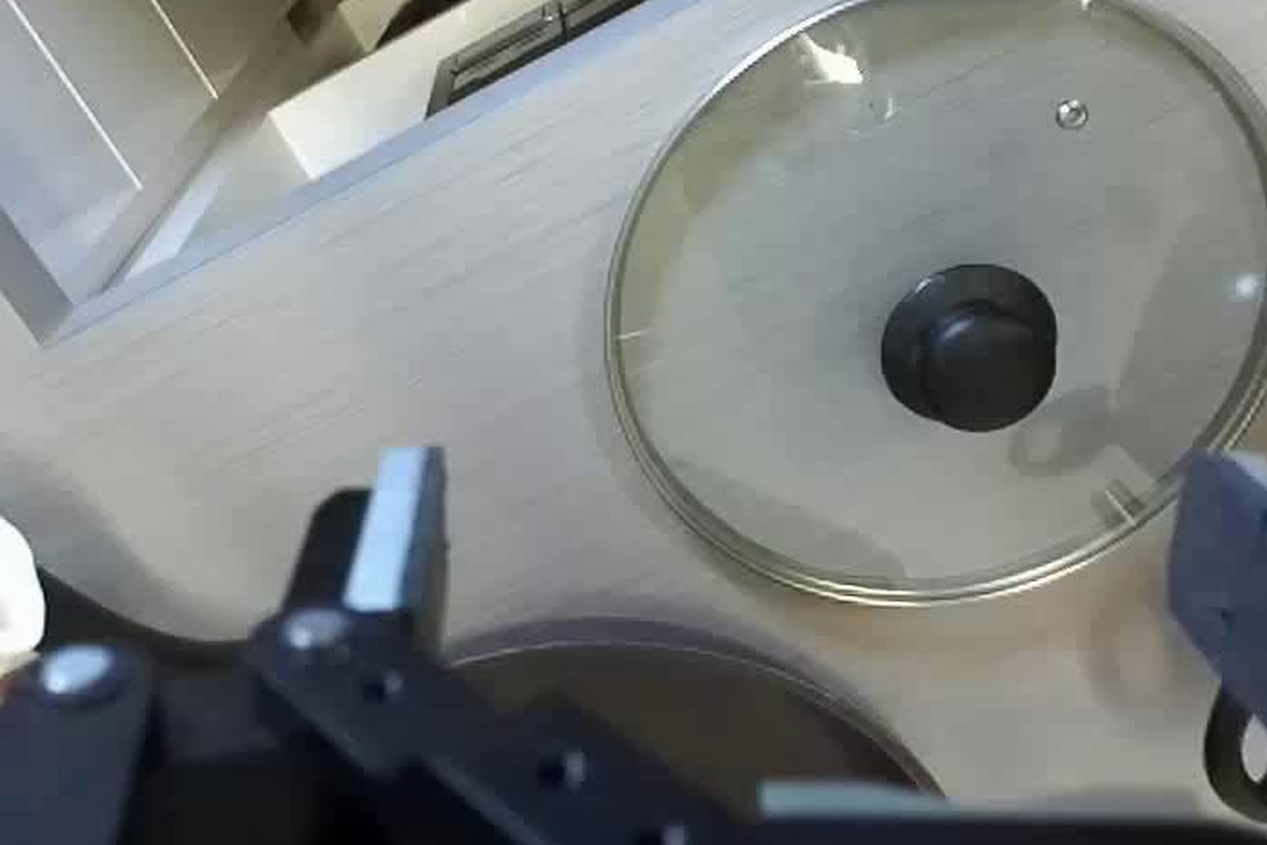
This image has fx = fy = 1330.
The lid located at [953, 275] has a width of 253 millimeters.
Along the camera's viewing axis, the lid located at [953, 275] is 455 millimeters out.
